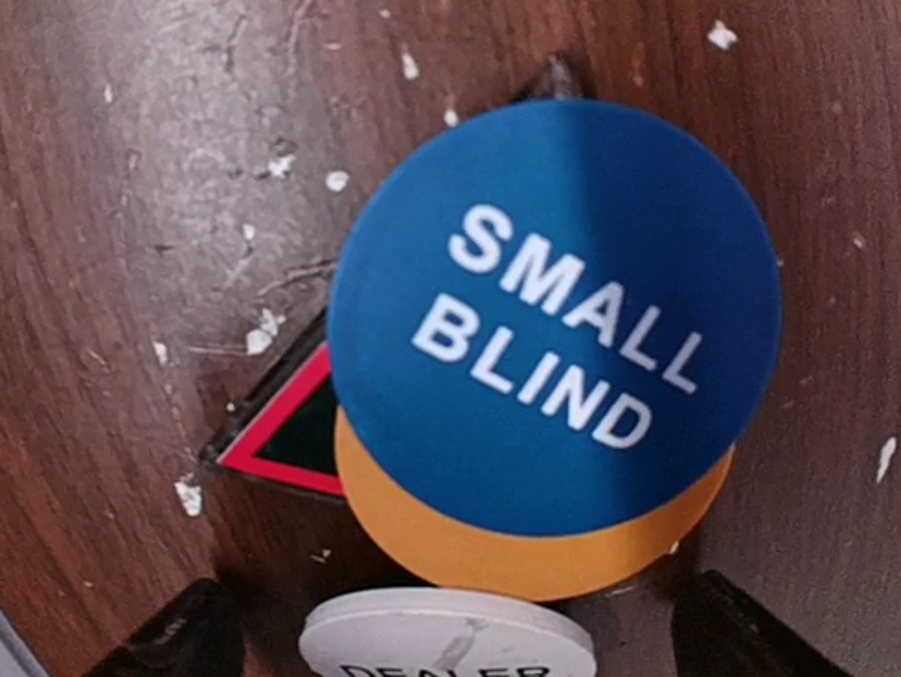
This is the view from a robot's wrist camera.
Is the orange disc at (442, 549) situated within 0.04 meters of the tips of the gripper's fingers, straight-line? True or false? True
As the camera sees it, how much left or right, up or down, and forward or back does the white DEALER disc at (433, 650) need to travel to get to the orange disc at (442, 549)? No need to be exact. Right 0.00 meters; up 0.02 meters; back 0.01 meters
